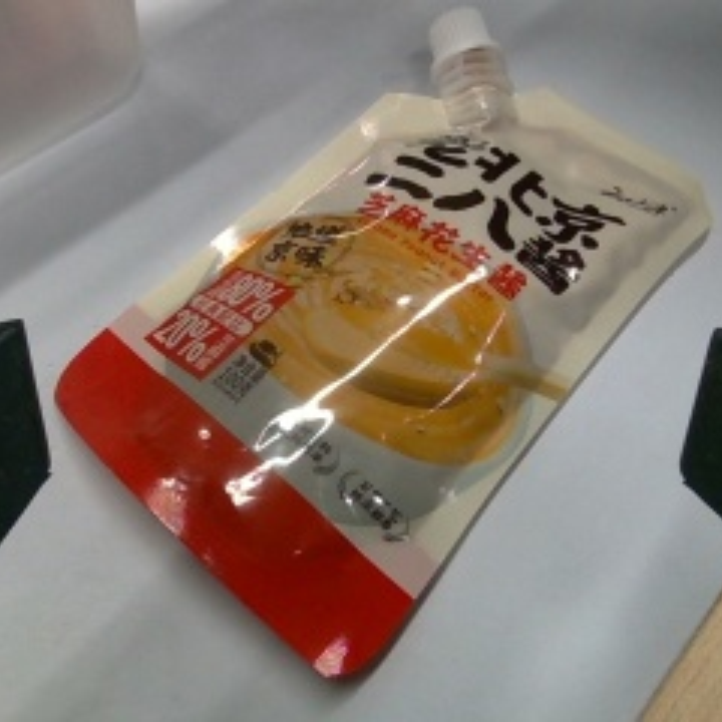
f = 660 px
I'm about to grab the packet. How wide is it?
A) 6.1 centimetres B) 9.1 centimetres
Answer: B) 9.1 centimetres
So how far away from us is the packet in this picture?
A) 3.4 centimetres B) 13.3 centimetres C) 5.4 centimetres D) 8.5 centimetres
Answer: B) 13.3 centimetres
